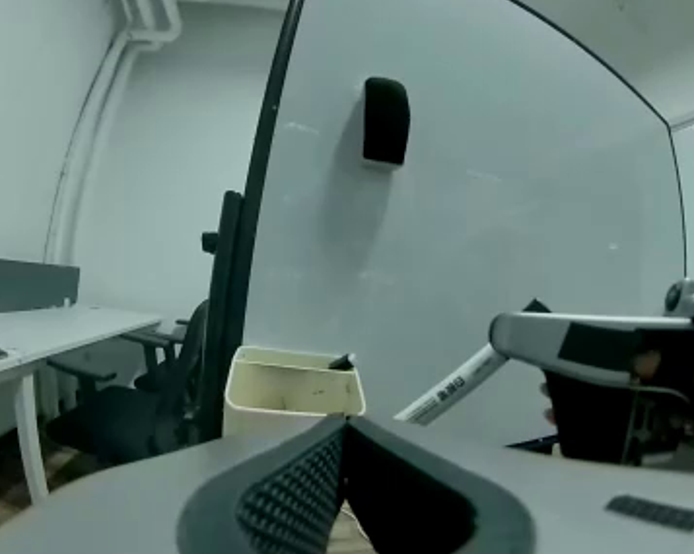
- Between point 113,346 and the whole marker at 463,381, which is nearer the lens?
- The whole marker at 463,381
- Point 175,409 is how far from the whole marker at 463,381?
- Around 110.2 cm
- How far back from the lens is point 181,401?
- Around 93.9 cm
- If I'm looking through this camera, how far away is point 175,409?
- Around 91.6 cm
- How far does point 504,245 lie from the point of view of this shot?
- Around 39.0 cm
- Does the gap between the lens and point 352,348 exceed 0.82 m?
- Nope
